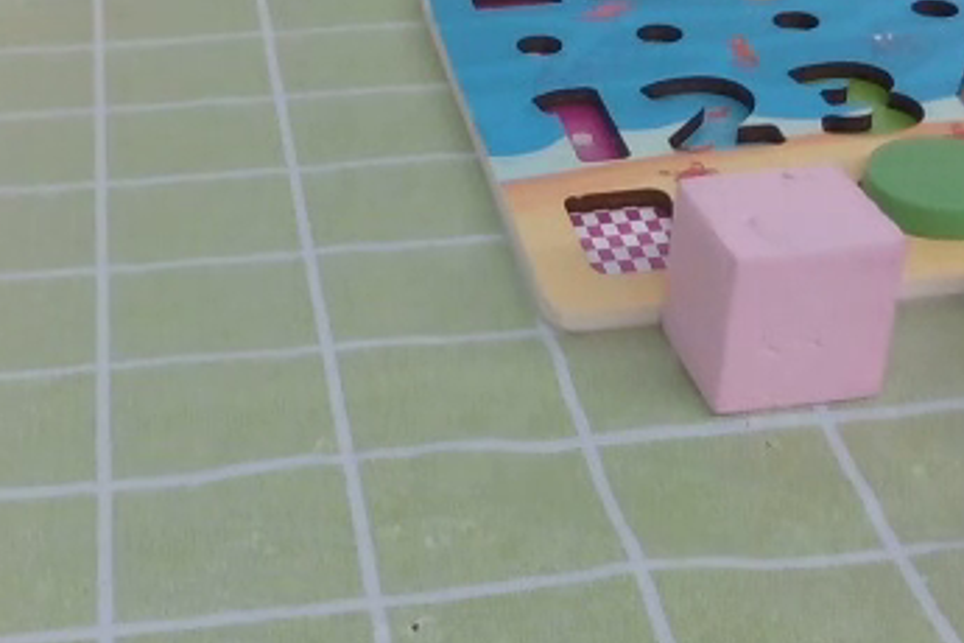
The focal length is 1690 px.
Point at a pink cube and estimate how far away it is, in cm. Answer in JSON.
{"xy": [783, 255], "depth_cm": 32.5}
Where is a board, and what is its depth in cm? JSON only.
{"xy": [616, 76], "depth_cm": 45.6}
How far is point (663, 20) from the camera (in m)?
0.483
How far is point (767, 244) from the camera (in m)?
0.328
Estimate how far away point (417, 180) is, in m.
0.424
